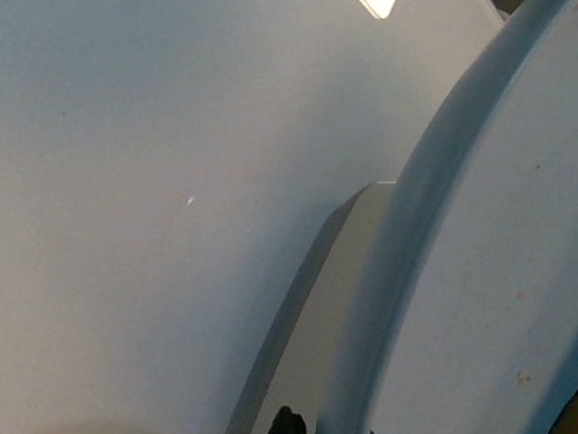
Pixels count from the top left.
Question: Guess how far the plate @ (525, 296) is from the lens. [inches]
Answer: 5.1 inches

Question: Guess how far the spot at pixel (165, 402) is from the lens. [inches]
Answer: 15.0 inches

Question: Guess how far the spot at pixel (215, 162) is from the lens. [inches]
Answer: 16.3 inches

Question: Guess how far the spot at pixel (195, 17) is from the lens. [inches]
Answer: 16.0 inches

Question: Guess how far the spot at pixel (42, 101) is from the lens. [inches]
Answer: 13.6 inches

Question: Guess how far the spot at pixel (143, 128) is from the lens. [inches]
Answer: 15.1 inches

